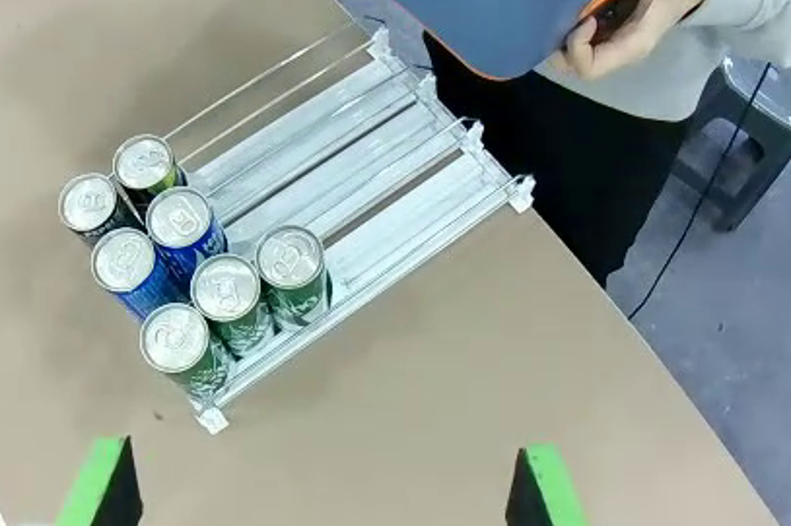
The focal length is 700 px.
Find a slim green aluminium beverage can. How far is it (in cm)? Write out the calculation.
Pixel: (288, 251)
Edge pixels: (265, 285), (324, 267)
Size in pixels = sqrt((324 - 265)^2 + (285 - 267)^2) = 62 px
Physical size: about 4.6 cm
Depth = focal length * physical size / size in pixels = 700 * 4.6 / 62 = 51.9 cm
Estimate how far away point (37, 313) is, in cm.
66.3
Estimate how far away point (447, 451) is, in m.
0.595
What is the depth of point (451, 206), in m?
0.669
